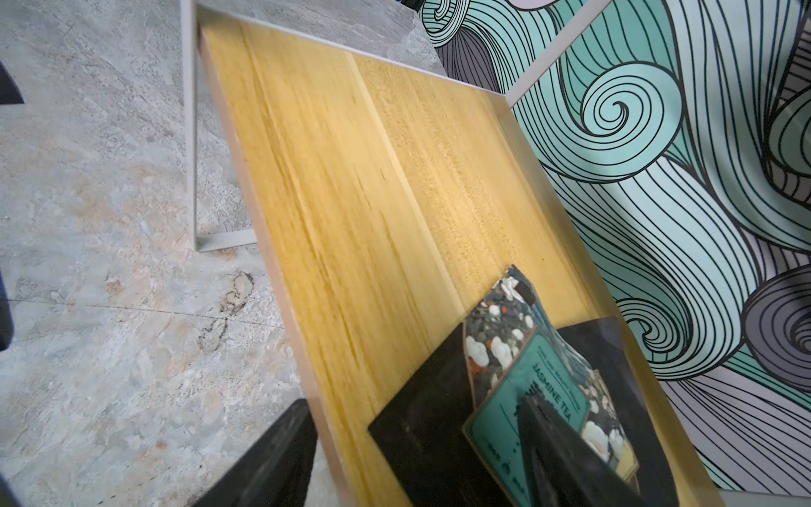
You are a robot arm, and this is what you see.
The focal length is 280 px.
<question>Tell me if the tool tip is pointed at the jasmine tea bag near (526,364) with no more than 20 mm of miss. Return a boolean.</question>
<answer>false</answer>
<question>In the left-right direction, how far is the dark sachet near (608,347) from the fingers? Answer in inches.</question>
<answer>4 right</answer>
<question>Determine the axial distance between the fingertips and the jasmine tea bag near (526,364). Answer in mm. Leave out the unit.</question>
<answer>16</answer>
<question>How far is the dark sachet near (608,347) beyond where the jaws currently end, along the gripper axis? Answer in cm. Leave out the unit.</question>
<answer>6</answer>
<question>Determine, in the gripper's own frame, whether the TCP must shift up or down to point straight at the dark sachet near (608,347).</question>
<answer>down</answer>
